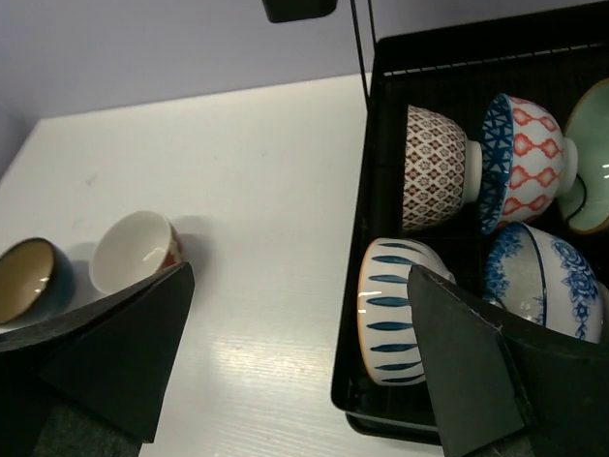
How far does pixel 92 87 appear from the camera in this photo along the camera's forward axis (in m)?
0.704

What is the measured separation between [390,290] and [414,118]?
0.149m

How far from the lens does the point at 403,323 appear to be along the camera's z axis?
0.802 feet

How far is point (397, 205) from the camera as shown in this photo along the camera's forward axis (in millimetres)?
395

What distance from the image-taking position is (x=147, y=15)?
548 mm

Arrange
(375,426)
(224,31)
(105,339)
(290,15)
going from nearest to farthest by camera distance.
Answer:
(105,339)
(290,15)
(375,426)
(224,31)

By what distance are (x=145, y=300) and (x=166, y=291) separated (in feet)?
0.048

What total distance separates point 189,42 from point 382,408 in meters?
0.557

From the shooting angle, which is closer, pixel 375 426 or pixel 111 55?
pixel 375 426

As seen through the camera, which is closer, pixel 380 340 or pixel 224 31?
pixel 380 340

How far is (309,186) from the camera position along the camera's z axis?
504 mm

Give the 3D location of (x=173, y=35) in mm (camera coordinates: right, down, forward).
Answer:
(-196, -290, 568)

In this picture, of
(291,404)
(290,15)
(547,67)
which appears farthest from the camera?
(547,67)

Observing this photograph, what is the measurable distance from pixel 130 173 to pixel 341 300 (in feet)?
1.414

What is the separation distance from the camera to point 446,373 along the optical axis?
10.5 centimetres

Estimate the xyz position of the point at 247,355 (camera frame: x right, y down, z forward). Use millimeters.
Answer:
(-63, 140, 419)

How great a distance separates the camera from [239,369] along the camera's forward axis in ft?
1.361

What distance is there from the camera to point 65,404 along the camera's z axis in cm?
7.6

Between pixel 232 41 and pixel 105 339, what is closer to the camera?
pixel 105 339

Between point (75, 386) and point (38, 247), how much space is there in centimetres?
55.7

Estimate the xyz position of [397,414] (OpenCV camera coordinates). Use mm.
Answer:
(76, 152, 308)

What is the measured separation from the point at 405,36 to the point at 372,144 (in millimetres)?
129

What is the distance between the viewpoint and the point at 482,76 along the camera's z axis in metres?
0.437
